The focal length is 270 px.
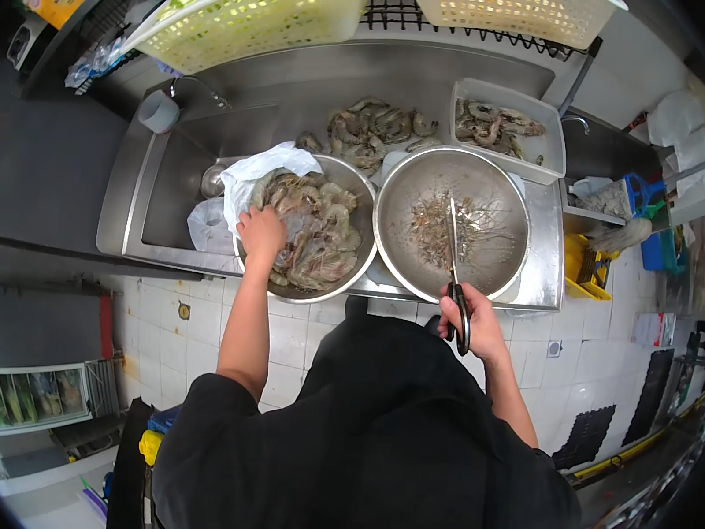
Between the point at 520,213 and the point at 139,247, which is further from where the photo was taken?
the point at 139,247

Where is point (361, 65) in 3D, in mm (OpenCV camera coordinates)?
(49, -856, 940)

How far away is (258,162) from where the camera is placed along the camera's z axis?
543 mm

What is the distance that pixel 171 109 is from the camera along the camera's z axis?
0.752 meters

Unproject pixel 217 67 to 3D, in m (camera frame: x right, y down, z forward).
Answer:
(-0.472, -0.698, 0.684)

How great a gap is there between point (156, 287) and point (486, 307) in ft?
7.227

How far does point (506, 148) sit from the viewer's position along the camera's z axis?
0.603 meters

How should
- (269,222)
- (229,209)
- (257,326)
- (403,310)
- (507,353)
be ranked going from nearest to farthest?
(507,353), (257,326), (269,222), (229,209), (403,310)

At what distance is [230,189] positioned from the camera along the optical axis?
554mm

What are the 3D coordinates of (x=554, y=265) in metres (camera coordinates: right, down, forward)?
(0.555, 0.008, 0.590)

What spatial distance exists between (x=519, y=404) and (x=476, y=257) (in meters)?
0.363

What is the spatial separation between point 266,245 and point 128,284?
89.31 inches

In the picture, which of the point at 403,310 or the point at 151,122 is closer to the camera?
the point at 151,122

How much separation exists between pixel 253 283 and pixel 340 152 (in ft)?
1.451

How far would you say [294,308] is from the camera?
154.5cm

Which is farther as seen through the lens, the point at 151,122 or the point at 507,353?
the point at 151,122

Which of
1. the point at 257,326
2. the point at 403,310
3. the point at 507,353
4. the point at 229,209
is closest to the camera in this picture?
the point at 507,353

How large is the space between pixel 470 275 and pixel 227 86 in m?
1.013

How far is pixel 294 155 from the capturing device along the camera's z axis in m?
0.540

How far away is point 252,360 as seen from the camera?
1.327 feet

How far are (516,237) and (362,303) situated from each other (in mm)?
1030

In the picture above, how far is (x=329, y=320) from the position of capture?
150.2 centimetres

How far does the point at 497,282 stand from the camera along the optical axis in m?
0.493
